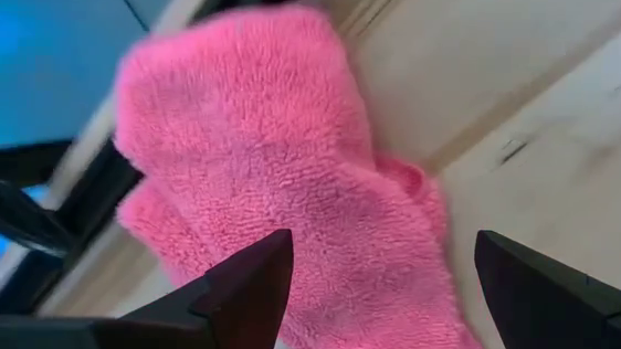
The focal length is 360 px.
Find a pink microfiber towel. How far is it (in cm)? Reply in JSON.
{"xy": [244, 135], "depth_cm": 12.7}
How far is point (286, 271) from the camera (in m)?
0.10
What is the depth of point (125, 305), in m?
0.22
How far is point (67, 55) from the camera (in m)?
0.19
